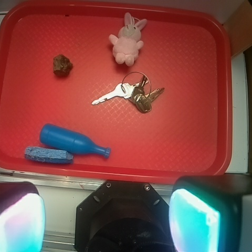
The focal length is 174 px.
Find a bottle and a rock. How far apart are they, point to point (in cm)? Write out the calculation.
Bottle: pixel (73, 141), depth ≈ 26.8 cm
Rock: pixel (62, 65), depth ≈ 27.5 cm
Offset across the image ≈ 12.3 cm
Depth offset = 27.5 - 26.8 = 0.7 cm
Total distance = sqrt(offset across the image^2 + depth offset^2) = sqrt(12.3^2 + 0.7^2) = 12.3 cm
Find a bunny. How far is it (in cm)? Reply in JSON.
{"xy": [127, 44], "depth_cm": 27.7}
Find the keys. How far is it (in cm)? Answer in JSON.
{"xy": [135, 93], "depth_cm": 29.4}
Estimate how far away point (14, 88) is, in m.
0.31
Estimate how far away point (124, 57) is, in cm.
27.4
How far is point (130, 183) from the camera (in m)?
0.28
